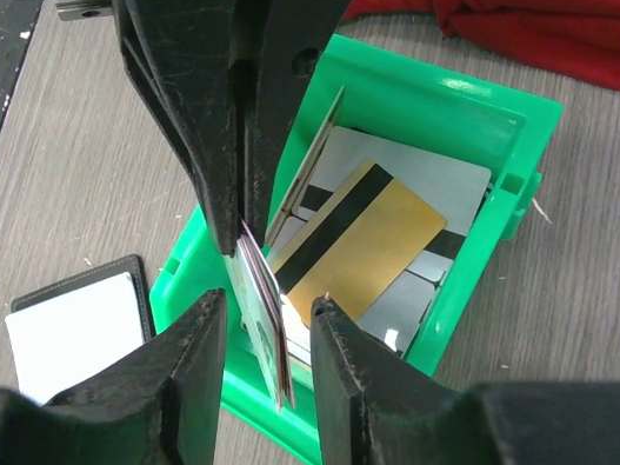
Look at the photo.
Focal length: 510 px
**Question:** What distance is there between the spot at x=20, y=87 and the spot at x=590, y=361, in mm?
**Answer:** 415

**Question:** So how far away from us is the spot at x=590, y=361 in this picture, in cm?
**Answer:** 24.2

